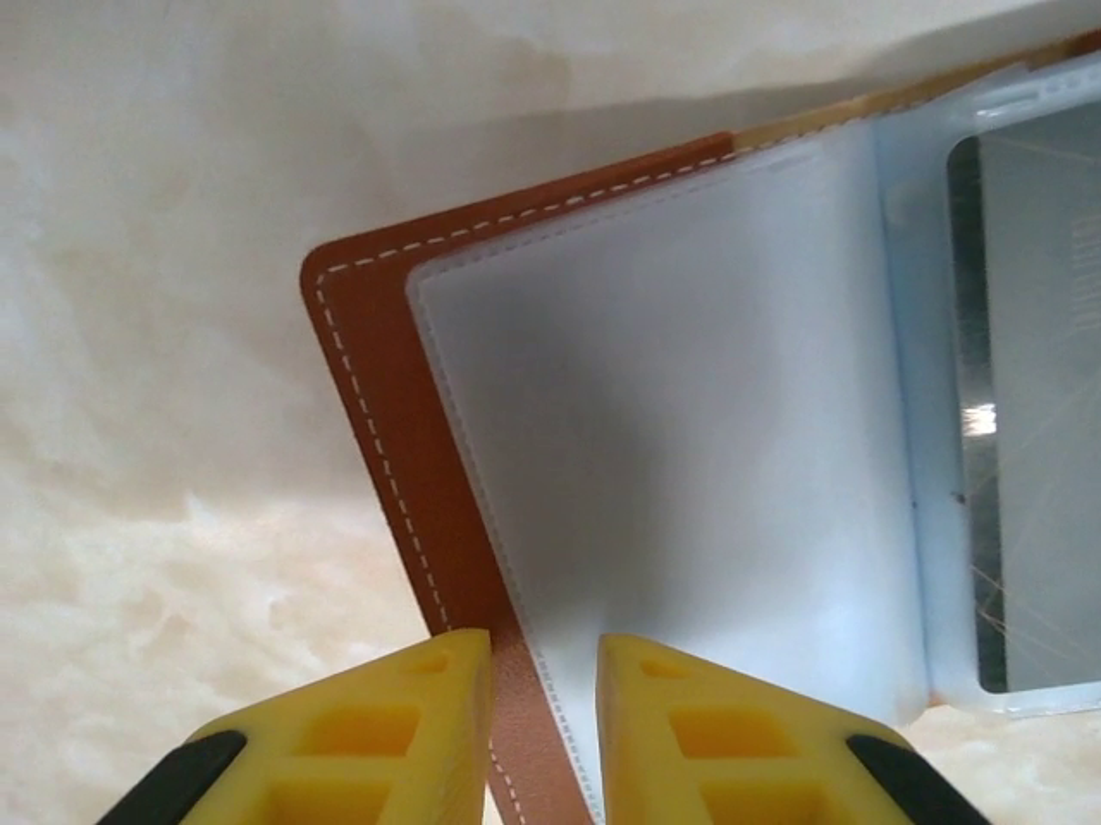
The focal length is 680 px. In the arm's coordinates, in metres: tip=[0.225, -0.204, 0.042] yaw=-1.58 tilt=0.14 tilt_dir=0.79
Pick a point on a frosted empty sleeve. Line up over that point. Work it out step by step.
Frosted empty sleeve: pixel (671, 432)
Spot straight below the gripper: (549, 637)
Error right in the picture ≈ 0.016 m
Error up in the picture ≈ 0.030 m
Picture right, in the arm's axes = (cos(yaw), sin(yaw)) = (cos(-1.58), sin(-1.58)) = (-0.009, -1.000)
Picture up, in the arm's axes = (-sin(yaw), cos(yaw)) = (1.000, -0.009)
Move = error right × picture right + error up × picture up = 0.016 × (-0.009, -1.000) + 0.030 × (1.000, -0.009) = (0.030, -0.016) m
Target = tip + move = (0.225, -0.204) + (0.030, -0.016) = (0.255, -0.220) m
Length of the move = √(0.030² + (-0.016)²) = 0.034 m
Already lined up (within 0.02 m)? 0.034 ≥ 0.02, so no
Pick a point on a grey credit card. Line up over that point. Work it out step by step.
Grey credit card: pixel (1041, 415)
Spot straight below the gripper: (549, 637)
Error right in the picture ≈ 0.064 m
Error up in the picture ≈ 0.035 m
Picture right, in the arm's axes = (cos(yaw), sin(yaw)) = (cos(-1.58), sin(-1.58)) = (-0.009, -1.000)
Picture up, in the arm's axes = (-sin(yaw), cos(yaw)) = (1.000, -0.009)
Move = error right × picture right + error up × picture up = 0.064 × (-0.009, -1.000) + 0.035 × (1.000, -0.009) = (0.034, -0.064) m
Target = tip + move = (0.225, -0.204) + (0.034, -0.064) = (0.259, -0.268) m
Length of the move = √(0.034² + (-0.064)²) = 0.072 m
Already lined up (within 0.02 m)? 0.072 ≥ 0.02, so no
